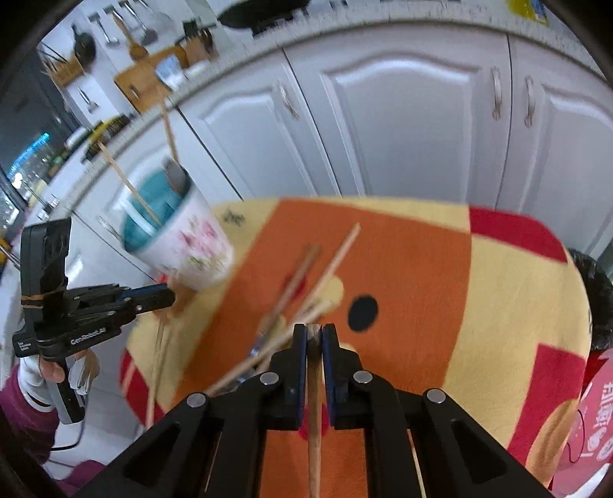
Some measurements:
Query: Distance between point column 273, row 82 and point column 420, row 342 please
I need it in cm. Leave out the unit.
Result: 57.8
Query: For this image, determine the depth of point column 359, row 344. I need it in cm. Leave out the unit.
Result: 19.3
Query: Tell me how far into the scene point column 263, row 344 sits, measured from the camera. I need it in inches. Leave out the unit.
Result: 8.9
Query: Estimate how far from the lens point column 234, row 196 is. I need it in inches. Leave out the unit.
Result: 35.3
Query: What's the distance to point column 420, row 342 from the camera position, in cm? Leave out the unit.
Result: 17.4
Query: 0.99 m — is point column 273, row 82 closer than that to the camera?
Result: yes
